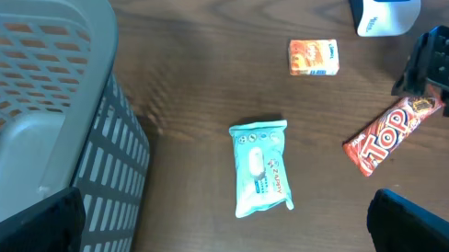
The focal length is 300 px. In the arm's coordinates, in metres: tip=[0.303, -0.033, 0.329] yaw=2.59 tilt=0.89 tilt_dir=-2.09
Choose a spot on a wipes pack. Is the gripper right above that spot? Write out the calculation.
Wipes pack: pixel (263, 190)
Spot straight below the gripper: (230, 231)
Gap right in the picture ≈ 0.043 m
Gap up in the picture ≈ 0.049 m
Picture right, in the arm's axes = (cos(yaw), sin(yaw)) = (cos(2.59), sin(2.59)) = (-0.852, 0.524)
Picture up, in the arm's axes = (-sin(yaw), cos(yaw)) = (-0.524, -0.852)
Move = gap right × picture right + gap up × picture up = 0.043 × (-0.852, 0.524) + 0.049 × (-0.524, -0.852) = (-0.062, -0.019) m
Target = tip + move = (0.303, -0.033) + (-0.062, -0.019) = (0.241, -0.052) m
Length of the move = √((-0.062)² + (-0.019)²) = 0.065 m
Lined up (within 0.02 m)? 0.065 ≥ 0.02, so no
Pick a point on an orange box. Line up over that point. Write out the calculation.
Orange box: pixel (312, 52)
Spot straight below the gripper: (230, 231)
Gap right in the picture ≈ 0.130 m
Gap up in the picture ≈ 0.262 m
Picture right, in the arm's axes = (cos(yaw), sin(yaw)) = (cos(2.59), sin(2.59)) = (-0.852, 0.524)
Picture up, in the arm's axes = (-sin(yaw), cos(yaw)) = (-0.524, -0.852)
Move = gap right × picture right + gap up × picture up = 0.130 × (-0.852, 0.524) + 0.262 × (-0.524, -0.852) = (-0.248, -0.155) m
Target = tip + move = (0.303, -0.033) + (-0.248, -0.155) = (0.055, -0.188) m
Length of the move = √((-0.248)² + (-0.155)²) = 0.292 m
Lined up before the move (within 0.02 m)? 0.292 ≥ 0.02, so no
